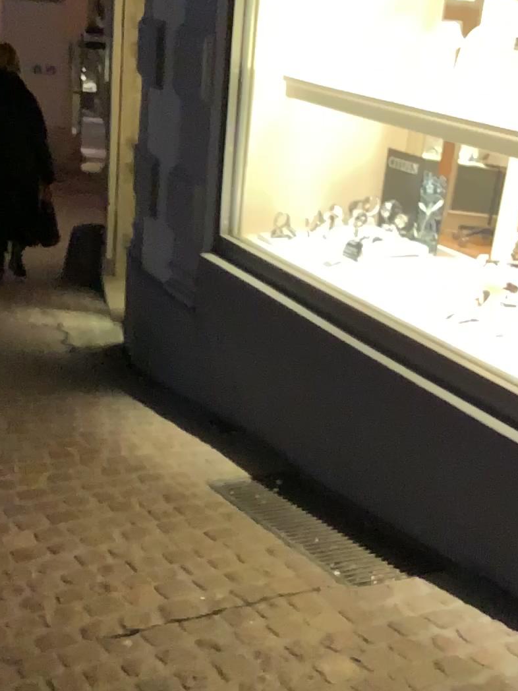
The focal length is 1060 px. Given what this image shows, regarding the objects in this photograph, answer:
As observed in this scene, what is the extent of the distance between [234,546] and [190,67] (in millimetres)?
2125

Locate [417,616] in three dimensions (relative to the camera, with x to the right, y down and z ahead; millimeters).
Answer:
(396, 674, 2623)

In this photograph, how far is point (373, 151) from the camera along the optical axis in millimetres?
4477

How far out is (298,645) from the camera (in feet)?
8.03

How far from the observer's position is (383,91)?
368 centimetres

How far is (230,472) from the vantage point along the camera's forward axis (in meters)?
3.63

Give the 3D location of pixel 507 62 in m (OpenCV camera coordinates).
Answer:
(0.79, -0.91, 3.53)

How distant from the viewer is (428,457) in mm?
3035

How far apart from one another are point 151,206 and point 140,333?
0.59 m

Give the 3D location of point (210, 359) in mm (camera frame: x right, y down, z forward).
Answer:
(-196, 55, 4245)

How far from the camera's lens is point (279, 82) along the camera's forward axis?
4147 millimetres

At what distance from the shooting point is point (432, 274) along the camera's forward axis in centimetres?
380

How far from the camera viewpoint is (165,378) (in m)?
4.64

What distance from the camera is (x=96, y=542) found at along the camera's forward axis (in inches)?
118
